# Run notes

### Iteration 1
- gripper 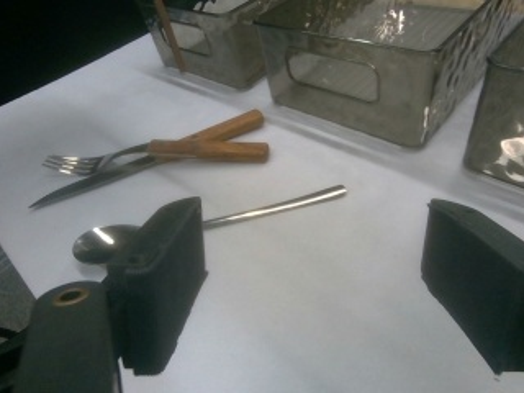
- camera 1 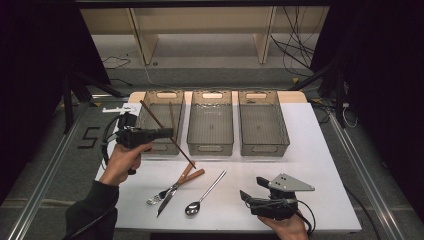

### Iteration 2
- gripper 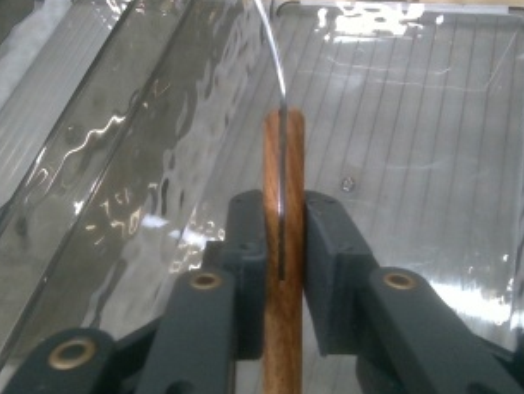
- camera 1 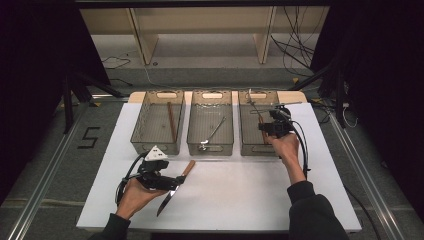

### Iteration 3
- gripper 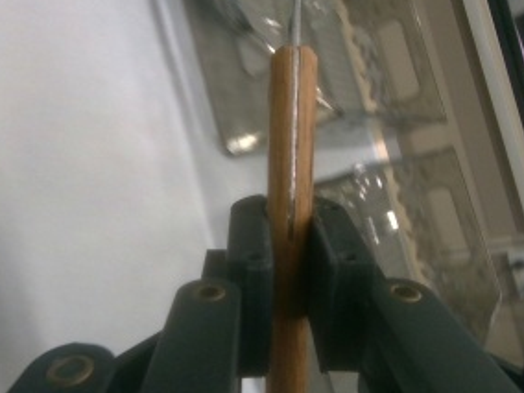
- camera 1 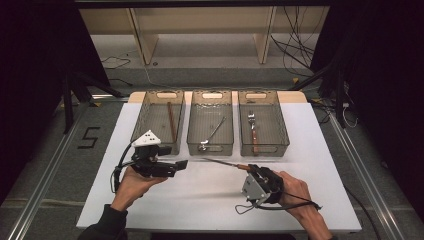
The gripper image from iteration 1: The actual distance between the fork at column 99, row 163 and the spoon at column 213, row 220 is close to 5.5 in.
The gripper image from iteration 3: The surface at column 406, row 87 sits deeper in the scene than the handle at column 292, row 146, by 12.9 in.
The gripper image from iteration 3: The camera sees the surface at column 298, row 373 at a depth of 3.4 in.
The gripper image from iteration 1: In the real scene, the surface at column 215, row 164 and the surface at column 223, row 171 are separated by 0.5 in, point to point.
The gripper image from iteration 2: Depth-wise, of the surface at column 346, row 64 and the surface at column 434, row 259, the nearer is the surface at column 434, row 259.
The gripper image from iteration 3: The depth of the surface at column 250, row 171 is 10.1 in.
